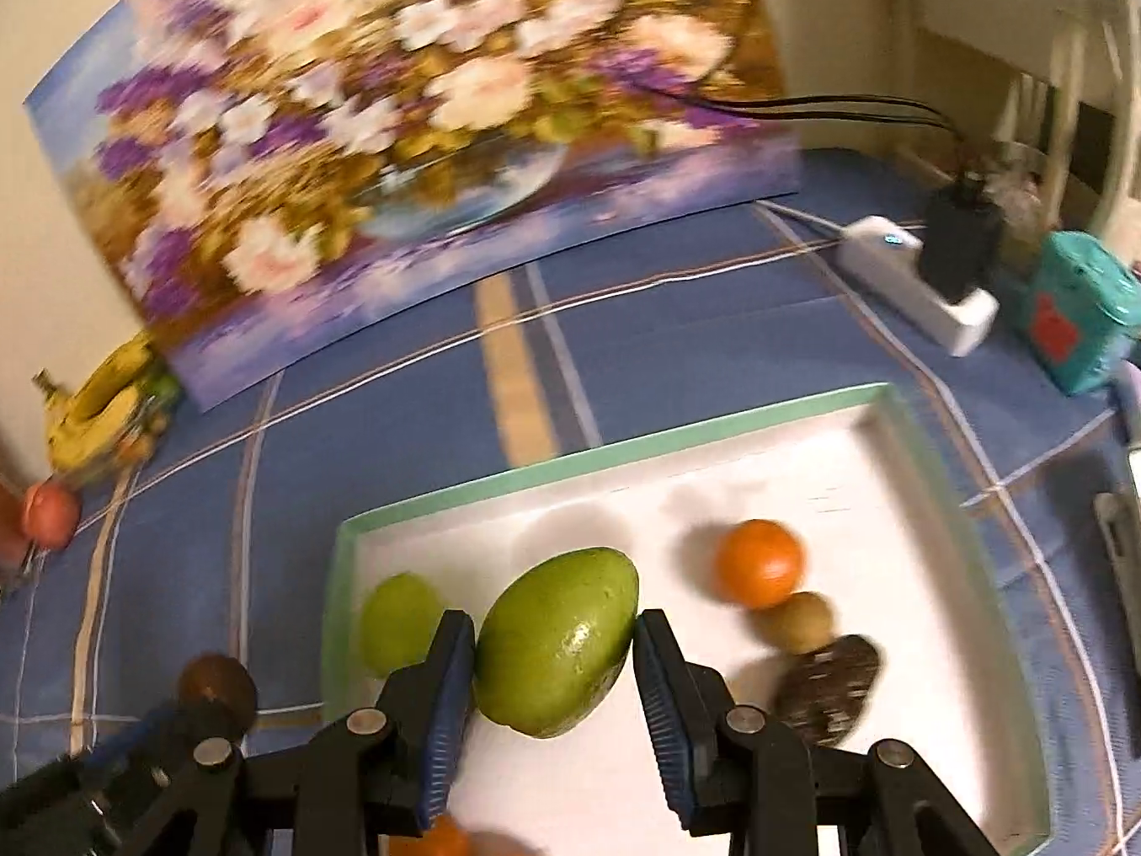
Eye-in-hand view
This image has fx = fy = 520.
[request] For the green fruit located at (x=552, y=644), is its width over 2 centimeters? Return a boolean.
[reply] True
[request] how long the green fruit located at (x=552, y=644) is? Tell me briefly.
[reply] About 4.8 centimeters.
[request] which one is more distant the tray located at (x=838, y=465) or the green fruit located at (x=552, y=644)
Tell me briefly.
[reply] The tray is further.
